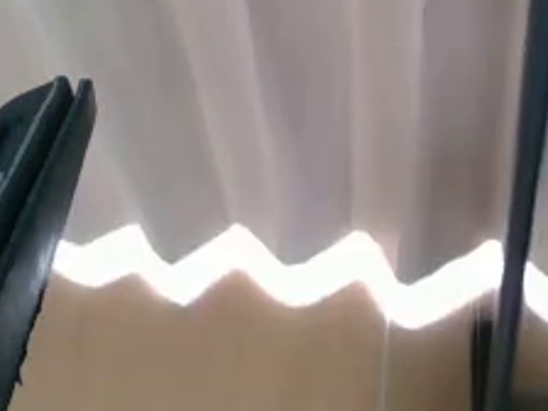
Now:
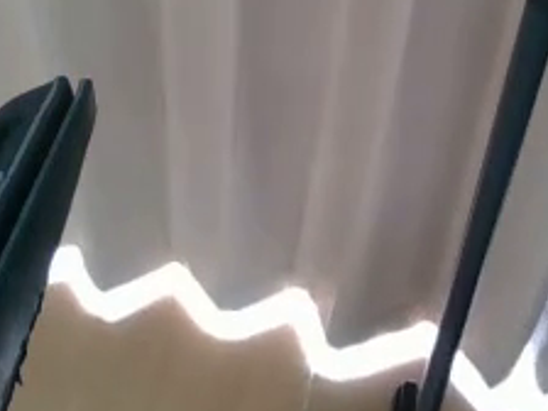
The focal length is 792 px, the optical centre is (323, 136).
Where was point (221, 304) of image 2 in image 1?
[285, 258]
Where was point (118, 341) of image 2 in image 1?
[190, 308]
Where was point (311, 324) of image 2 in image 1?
[378, 264]
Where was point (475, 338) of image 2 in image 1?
[543, 252]
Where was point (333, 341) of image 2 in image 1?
[403, 276]
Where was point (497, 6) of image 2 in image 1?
out of view
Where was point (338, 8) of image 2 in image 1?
out of view
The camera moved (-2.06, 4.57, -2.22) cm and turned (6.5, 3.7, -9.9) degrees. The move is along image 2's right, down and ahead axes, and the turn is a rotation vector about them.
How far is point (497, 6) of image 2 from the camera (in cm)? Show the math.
Match in image 1: out of view, so can't triangulate
Estimated depth ≈ 70.6 cm
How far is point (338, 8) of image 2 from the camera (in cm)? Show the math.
Match in image 1: out of view, so can't triangulate
Estimated depth ≈ 74.9 cm
